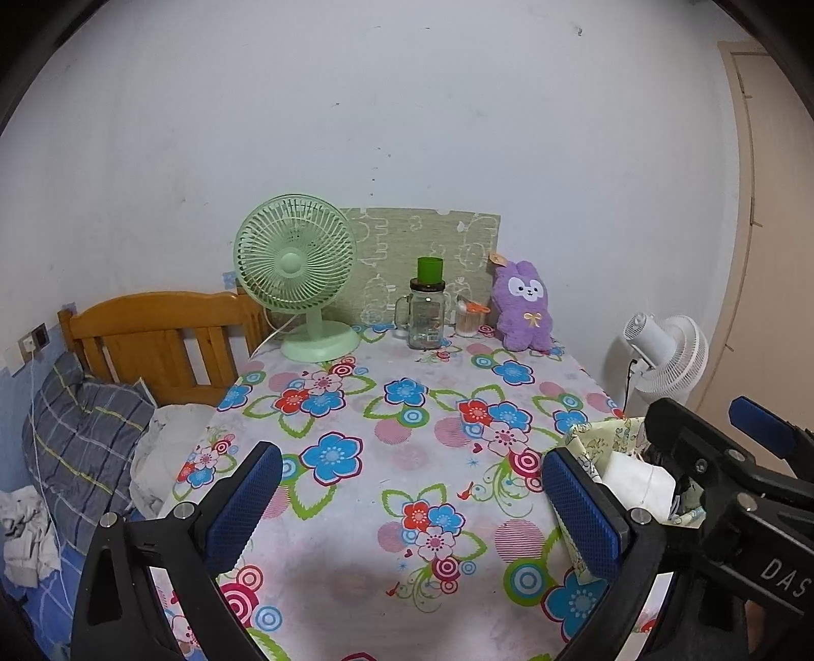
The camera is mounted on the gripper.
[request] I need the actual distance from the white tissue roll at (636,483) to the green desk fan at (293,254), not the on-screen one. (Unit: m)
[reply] 0.556 m.
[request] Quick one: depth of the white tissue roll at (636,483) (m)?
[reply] 0.239 m.
